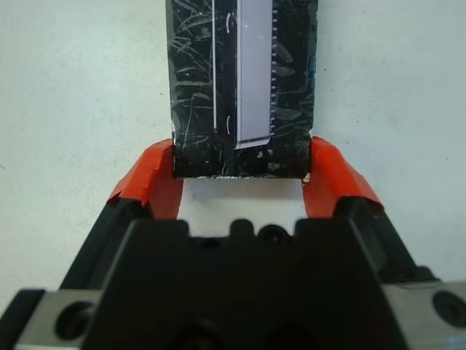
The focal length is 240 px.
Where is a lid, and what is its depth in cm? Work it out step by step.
Position in the image: (241, 61)
Opposite edges: (169, 71), (314, 71)
Apparent span = 314 - 169 = 145 px
Actual span: about 5.8 cm
Depth = focal length * actual span / apparent span = 240 * 5.8 / 145 = 9.6 cm
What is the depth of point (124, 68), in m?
0.12
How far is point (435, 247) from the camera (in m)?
0.13
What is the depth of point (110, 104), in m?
0.12
